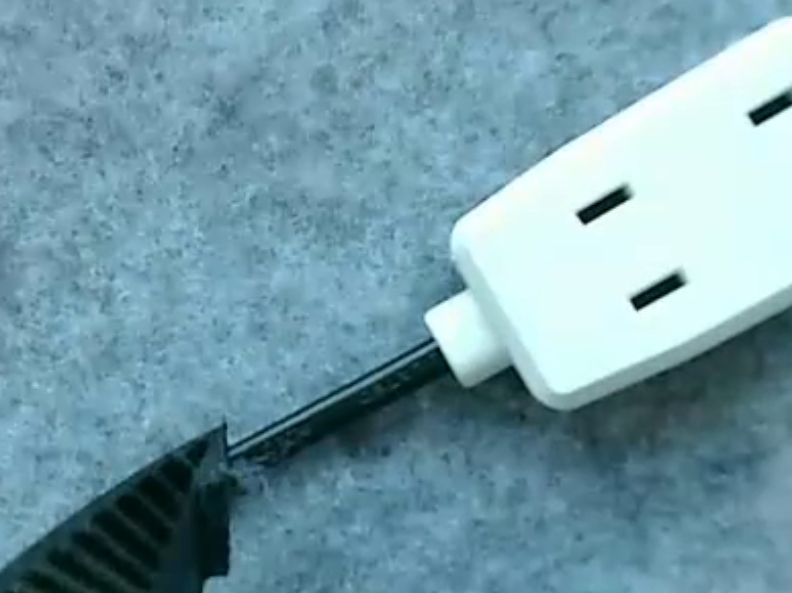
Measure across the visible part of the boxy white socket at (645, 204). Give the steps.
Actual size ≈ 2.9 cm
Edges: (599, 126), (726, 338)
Size in pixels = √((726 − 599)² + (338 − 126)²) = 247 px
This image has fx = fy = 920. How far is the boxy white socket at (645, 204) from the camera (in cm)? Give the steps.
Depth = focal length × actual size ÷ size in pixels = 920 × 2.9 ÷ 247 = 10.8 cm
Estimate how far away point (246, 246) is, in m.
0.134
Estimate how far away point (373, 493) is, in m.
0.130
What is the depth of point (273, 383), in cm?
13.3
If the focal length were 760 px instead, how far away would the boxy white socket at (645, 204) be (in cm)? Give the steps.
Depth = focal length × actual size ÷ size in pixels = 760 × 2.9 ÷ 247 = 8.9 cm
